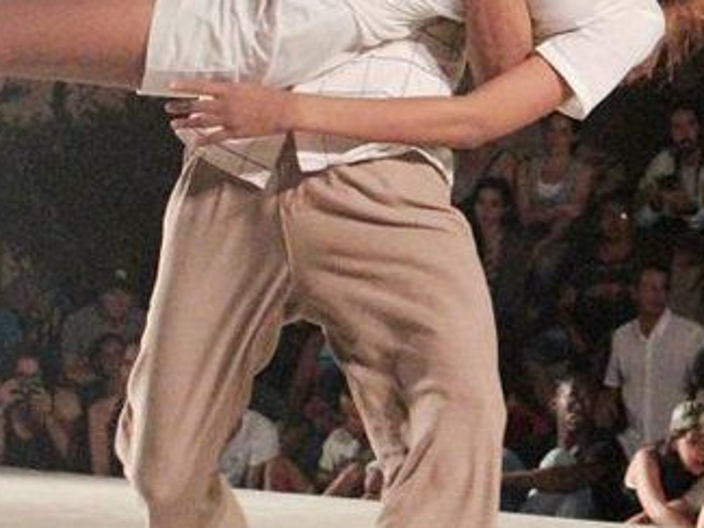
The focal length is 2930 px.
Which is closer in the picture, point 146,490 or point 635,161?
point 146,490

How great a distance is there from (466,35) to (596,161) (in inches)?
201

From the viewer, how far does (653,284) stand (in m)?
7.20

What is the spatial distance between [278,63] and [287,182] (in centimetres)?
13

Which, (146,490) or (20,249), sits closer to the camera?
(146,490)

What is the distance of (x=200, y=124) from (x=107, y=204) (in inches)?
275

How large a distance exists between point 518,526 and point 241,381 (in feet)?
9.92

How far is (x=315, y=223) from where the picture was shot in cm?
291

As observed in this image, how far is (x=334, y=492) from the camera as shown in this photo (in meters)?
7.27

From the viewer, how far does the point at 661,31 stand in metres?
2.92

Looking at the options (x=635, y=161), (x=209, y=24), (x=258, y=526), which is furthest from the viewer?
(x=635, y=161)

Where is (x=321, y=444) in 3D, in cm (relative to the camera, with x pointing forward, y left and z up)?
(770, 8, -47)

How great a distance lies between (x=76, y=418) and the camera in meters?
8.27

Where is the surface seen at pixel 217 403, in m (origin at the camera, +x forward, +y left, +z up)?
(3.02, 0.14, -0.14)

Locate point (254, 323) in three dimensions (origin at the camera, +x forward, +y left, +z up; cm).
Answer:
(301, 10, -6)

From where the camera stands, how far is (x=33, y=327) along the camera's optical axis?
9.13 m

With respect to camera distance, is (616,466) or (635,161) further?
(635,161)

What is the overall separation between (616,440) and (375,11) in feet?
14.1

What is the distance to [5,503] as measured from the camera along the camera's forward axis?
6.30 meters

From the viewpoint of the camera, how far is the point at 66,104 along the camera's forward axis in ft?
32.4

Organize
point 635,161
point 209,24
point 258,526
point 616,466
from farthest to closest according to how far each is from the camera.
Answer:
point 635,161 > point 616,466 > point 258,526 > point 209,24

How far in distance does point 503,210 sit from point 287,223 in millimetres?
5007

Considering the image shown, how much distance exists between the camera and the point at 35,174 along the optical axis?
982cm
